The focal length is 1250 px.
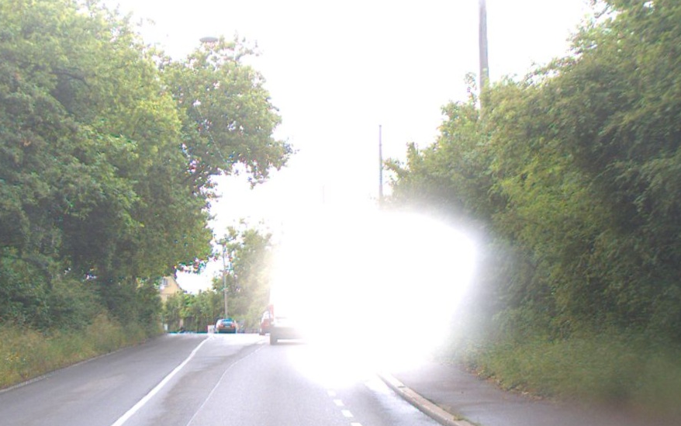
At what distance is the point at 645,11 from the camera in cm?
1251

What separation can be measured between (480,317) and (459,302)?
445cm

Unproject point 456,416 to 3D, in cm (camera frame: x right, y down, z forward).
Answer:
(148, 248, 1597)

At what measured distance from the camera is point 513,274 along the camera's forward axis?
88.5 ft

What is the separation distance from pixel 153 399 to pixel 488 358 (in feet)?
25.8

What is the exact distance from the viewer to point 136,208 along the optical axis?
4800cm

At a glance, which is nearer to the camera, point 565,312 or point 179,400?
point 179,400

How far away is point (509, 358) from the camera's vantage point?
21.7 meters

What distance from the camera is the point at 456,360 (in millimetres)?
28380

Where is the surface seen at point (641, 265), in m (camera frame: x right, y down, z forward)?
(3.73, 0.63, 15.67)

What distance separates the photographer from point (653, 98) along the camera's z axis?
41.1 ft

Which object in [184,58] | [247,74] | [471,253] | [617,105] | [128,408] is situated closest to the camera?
[617,105]

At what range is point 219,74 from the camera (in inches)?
2599

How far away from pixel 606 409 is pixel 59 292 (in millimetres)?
25098

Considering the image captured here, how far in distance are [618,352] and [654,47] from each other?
5385mm

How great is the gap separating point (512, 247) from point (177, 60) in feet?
138

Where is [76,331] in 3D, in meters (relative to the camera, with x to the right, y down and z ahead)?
(-8.63, 3.69, 40.50)

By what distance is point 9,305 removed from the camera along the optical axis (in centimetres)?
3589

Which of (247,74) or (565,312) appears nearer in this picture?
(565,312)

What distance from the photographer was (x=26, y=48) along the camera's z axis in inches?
1340

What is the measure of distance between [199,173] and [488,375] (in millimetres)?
42202

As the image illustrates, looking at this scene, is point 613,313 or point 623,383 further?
point 613,313

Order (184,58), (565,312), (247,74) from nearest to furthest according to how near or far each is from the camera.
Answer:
1. (565,312)
2. (247,74)
3. (184,58)
